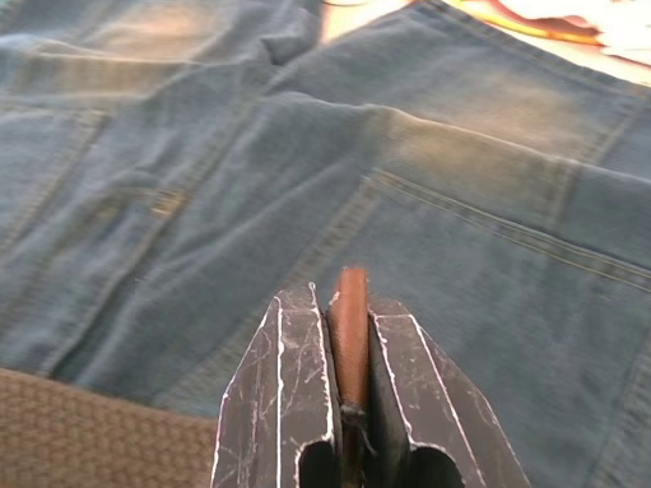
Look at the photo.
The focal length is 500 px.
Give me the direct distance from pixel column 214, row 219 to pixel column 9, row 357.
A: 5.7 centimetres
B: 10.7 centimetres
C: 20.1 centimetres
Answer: B
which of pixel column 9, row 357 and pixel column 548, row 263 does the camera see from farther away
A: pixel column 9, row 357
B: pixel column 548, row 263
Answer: B
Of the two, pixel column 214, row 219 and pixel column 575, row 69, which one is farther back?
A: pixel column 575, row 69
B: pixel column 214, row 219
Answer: A
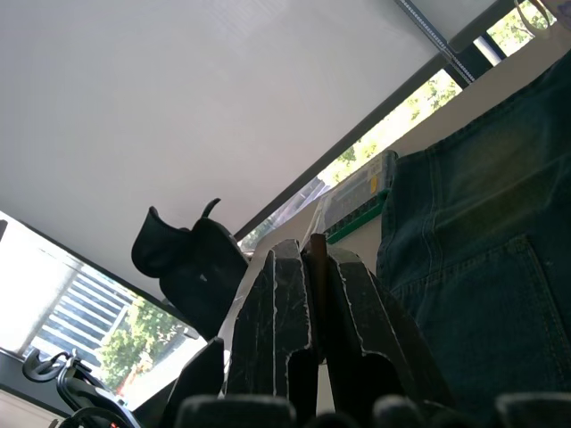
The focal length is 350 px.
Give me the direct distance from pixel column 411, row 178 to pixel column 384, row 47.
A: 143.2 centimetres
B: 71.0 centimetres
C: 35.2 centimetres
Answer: C
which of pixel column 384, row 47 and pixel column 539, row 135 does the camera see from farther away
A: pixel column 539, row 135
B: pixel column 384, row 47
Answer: B
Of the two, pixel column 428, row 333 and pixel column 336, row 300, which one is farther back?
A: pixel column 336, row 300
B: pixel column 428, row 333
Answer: B
